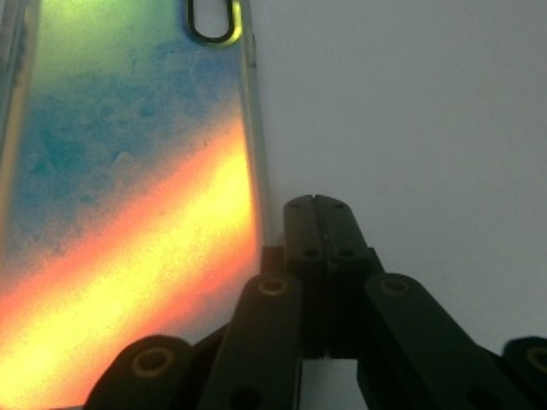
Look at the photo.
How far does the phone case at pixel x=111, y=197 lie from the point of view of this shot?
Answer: About 4.2 inches.
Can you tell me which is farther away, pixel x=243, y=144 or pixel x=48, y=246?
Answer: Pixel x=243, y=144.
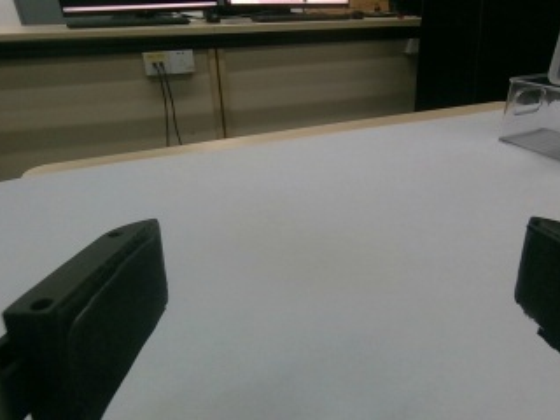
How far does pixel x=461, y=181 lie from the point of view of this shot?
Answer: About 14.1 inches.
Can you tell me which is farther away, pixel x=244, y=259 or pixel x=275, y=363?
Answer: Pixel x=244, y=259.
